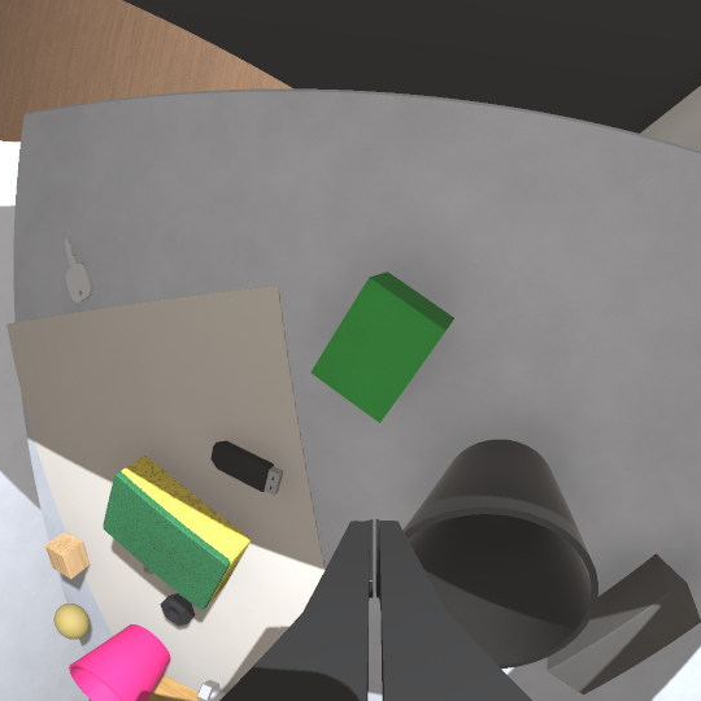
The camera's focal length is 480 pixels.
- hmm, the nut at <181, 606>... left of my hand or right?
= left
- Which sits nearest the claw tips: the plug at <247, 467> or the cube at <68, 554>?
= plug
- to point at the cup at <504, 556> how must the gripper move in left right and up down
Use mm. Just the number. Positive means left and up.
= -72, -74
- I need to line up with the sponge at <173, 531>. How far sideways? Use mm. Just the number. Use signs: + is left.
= 134
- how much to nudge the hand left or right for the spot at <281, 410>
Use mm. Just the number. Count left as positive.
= 55
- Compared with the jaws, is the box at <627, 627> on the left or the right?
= right
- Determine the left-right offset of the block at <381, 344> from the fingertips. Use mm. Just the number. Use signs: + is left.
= -3
